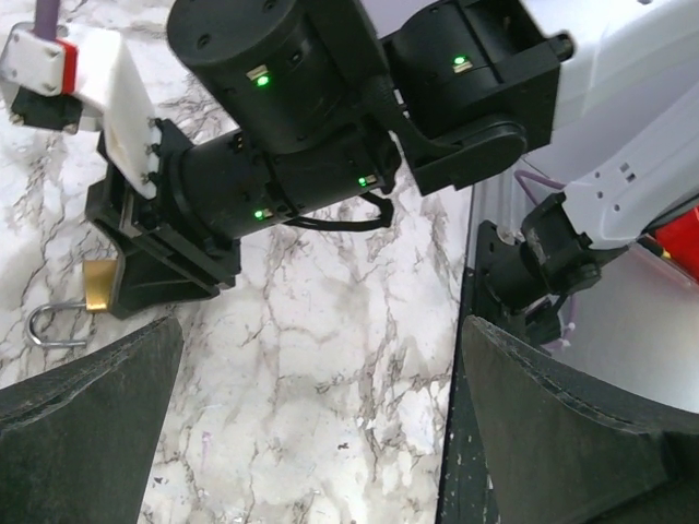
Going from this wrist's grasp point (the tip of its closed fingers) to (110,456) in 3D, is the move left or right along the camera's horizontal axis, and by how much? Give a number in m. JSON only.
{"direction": "left", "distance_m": 0.042}

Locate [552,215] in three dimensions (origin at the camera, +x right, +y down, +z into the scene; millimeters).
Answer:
(194, -44, 455)

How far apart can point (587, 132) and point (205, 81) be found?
0.692m

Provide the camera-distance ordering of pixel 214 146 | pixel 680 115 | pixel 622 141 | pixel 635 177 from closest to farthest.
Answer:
pixel 214 146 → pixel 680 115 → pixel 635 177 → pixel 622 141

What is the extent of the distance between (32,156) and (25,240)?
76mm

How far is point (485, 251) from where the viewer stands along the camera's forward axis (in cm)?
57.5

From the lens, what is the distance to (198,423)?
32.0cm

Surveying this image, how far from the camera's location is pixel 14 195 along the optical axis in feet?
1.095

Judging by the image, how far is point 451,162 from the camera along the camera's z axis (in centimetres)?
22.0

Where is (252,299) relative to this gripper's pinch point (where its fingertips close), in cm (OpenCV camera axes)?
(-7.0, 1.1, 24.0)

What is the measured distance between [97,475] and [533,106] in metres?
0.215

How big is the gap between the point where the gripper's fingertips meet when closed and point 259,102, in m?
0.093

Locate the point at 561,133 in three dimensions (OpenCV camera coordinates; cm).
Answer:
(32.5, -19.6, 72.7)

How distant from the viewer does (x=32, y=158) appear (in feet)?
1.162

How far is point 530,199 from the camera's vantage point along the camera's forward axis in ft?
2.321

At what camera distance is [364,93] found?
0.657ft

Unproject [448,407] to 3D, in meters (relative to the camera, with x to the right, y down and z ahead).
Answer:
(0.092, 0.136, 0.441)

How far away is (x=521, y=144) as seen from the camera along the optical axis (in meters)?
0.219

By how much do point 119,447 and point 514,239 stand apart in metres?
0.584

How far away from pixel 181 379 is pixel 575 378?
291mm

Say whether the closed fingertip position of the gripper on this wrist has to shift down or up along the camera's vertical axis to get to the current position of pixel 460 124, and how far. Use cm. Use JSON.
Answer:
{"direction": "up", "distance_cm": 8.3}

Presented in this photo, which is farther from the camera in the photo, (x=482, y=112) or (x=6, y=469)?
(x=482, y=112)

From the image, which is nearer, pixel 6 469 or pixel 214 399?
pixel 6 469

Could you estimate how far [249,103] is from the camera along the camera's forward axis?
0.599ft

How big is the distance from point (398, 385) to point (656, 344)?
1.578ft

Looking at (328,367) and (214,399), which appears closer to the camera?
(214,399)

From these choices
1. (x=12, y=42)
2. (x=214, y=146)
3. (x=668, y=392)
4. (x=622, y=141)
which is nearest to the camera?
(x=12, y=42)
